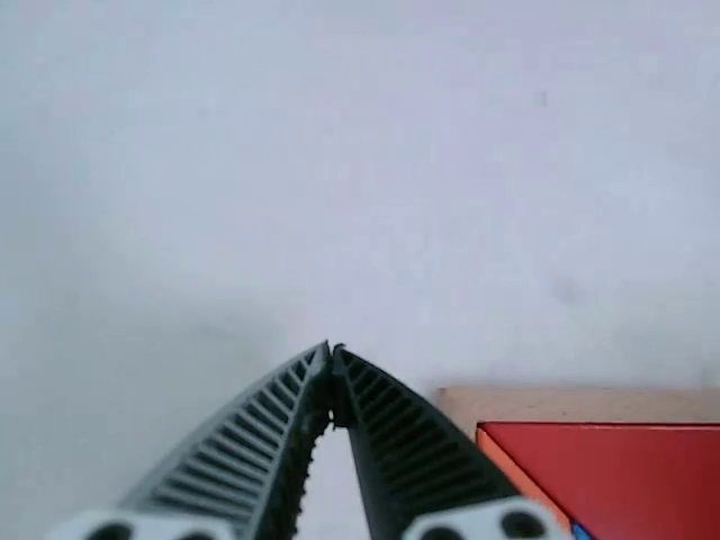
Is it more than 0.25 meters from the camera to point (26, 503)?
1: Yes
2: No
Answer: 2
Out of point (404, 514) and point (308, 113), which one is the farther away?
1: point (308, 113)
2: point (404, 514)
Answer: 1
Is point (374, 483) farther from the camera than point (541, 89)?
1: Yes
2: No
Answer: 2
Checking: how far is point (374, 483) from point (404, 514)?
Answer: 0.009 meters
